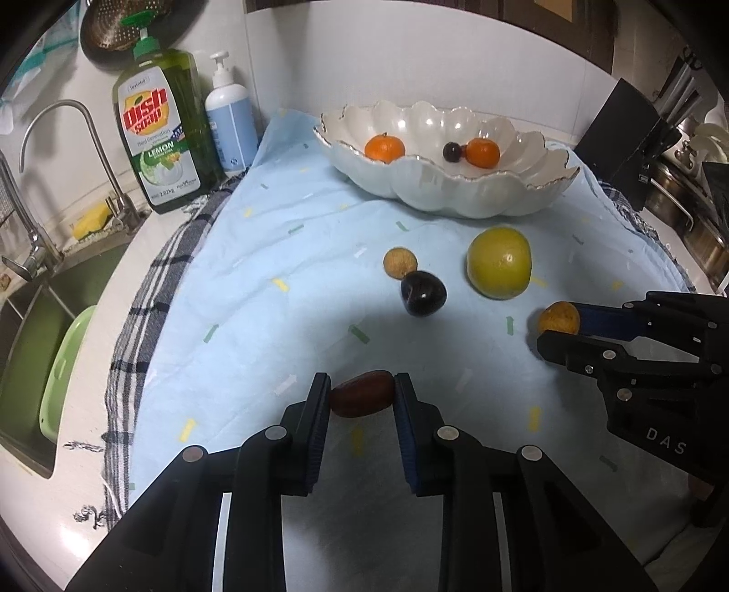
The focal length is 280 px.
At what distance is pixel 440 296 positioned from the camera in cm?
16.3

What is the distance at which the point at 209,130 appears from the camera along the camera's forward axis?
0.27 meters

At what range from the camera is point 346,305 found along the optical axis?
17.8 cm

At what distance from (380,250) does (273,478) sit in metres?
0.18

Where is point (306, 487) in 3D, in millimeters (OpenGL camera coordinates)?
(-15, -48, -63)

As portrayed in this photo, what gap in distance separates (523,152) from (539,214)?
10.7 cm

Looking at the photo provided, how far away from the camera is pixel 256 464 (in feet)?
0.20

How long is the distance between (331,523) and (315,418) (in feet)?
0.20

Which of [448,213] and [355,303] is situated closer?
[355,303]

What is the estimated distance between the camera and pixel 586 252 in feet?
0.68

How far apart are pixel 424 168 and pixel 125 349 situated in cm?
25.5

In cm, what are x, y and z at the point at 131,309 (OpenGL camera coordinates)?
(-20.0, 0.0, -18.4)

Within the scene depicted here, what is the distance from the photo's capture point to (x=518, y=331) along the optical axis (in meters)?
0.16

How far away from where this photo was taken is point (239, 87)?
0.24 m

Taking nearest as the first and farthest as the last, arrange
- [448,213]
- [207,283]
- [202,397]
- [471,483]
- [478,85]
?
[471,483] → [202,397] → [207,283] → [448,213] → [478,85]

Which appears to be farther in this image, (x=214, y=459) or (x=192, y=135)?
(x=192, y=135)

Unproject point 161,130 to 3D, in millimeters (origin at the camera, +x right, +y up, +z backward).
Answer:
(-230, 207, -210)

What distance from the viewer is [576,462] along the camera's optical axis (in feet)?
0.34

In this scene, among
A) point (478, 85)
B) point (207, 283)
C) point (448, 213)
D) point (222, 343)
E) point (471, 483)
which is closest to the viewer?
point (471, 483)

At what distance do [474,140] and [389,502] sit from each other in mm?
377

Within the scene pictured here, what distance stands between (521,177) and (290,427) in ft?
1.14

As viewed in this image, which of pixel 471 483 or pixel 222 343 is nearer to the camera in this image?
pixel 471 483

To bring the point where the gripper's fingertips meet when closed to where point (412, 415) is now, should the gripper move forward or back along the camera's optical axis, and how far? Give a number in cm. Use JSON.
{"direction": "back", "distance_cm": 4.3}

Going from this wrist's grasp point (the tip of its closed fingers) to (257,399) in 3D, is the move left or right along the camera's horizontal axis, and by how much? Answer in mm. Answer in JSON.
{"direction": "left", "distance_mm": 55}

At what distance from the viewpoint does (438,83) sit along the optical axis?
1.026 ft

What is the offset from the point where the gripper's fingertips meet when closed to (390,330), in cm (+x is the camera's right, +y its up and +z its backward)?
(1.8, 2.2, -3.5)

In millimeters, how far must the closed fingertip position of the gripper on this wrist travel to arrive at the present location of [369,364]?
23
